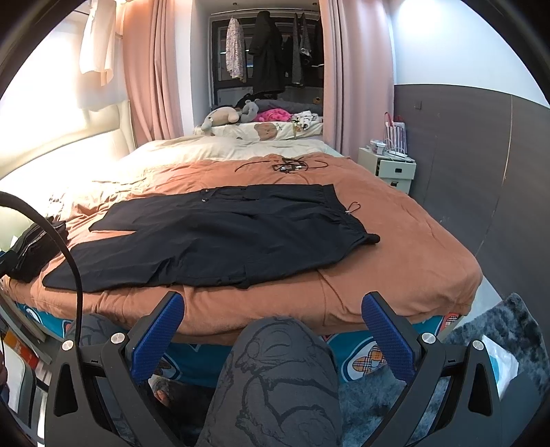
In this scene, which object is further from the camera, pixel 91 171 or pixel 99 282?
pixel 91 171

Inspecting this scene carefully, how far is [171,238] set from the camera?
17.60 inches

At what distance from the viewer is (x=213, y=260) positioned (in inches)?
15.37

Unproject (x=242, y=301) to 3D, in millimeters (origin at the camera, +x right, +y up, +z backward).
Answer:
(-46, -106, -325)

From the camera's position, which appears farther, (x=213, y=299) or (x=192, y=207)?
(x=192, y=207)

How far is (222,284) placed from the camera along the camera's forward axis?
0.348 m

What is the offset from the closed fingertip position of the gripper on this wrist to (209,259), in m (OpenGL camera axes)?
(-0.118, -0.013, -0.263)

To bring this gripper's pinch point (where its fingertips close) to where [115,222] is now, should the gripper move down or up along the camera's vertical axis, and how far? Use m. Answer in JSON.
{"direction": "up", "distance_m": 0.068}

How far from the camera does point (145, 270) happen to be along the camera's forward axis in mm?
367

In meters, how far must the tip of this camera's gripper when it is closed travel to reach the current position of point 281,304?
0.204

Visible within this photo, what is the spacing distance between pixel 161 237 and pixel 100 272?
6.64 inches

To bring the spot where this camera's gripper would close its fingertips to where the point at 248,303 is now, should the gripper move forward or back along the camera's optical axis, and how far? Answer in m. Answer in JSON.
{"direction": "forward", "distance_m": 0.191}

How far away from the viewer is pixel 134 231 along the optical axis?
47.4 cm

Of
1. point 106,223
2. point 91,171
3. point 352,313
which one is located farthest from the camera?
point 91,171

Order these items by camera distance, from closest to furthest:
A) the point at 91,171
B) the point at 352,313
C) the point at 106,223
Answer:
the point at 352,313, the point at 106,223, the point at 91,171

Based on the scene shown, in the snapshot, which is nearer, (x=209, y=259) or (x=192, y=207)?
(x=209, y=259)

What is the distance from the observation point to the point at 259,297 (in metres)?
0.332

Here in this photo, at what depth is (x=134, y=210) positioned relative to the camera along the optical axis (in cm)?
57.2

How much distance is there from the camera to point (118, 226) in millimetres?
496

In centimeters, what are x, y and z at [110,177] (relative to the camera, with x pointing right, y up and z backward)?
(-81.0, 27.9, -84.9)

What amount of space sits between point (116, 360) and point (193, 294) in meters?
0.295

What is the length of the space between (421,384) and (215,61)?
2416 mm

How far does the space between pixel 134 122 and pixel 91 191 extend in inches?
43.56

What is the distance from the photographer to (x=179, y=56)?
1.149 metres

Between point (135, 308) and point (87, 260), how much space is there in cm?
25.7

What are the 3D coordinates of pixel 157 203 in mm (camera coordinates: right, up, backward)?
(-347, 91, -595)

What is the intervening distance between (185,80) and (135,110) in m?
0.509
